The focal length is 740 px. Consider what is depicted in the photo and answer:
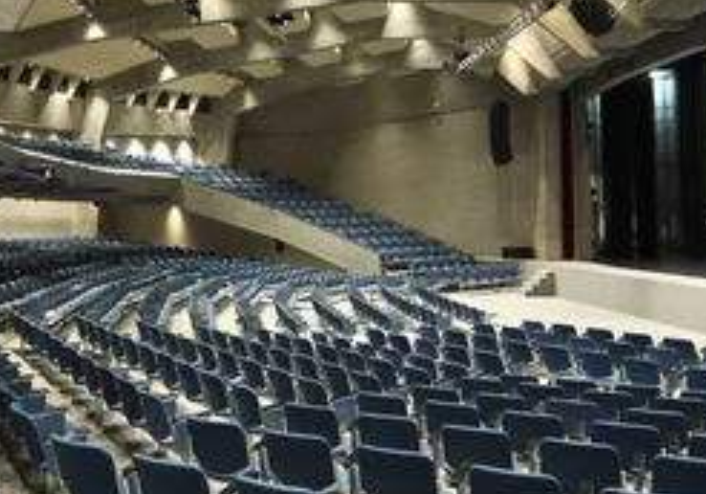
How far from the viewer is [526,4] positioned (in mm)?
17164

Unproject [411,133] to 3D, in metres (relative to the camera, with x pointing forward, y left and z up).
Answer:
(27.37, -1.90, 4.16)

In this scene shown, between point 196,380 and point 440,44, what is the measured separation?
1849 cm

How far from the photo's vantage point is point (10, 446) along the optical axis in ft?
18.2

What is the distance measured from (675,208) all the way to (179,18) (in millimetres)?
15713

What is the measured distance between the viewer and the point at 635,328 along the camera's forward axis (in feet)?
48.5

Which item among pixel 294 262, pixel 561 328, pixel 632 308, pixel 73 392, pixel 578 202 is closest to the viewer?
pixel 73 392

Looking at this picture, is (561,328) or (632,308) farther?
(632,308)

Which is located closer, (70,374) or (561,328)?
(70,374)

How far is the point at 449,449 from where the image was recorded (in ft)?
16.4

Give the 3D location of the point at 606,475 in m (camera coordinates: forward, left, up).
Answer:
(4.56, -1.37, -1.26)

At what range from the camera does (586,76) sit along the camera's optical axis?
21374 mm

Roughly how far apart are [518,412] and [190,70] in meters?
20.3

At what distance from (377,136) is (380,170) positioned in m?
1.34

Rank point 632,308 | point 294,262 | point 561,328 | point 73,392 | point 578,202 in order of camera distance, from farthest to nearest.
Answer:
1. point 294,262
2. point 578,202
3. point 632,308
4. point 561,328
5. point 73,392

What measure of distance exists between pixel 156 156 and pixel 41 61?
8841 mm

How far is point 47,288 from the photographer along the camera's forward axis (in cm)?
1312

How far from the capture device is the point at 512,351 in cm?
1036

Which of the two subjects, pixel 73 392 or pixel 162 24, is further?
pixel 162 24

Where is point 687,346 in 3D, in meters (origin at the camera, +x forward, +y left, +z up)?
(9.90, -3.91, -1.15)

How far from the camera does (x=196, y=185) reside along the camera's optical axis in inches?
1040

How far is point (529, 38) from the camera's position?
1996cm

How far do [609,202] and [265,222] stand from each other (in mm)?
10670
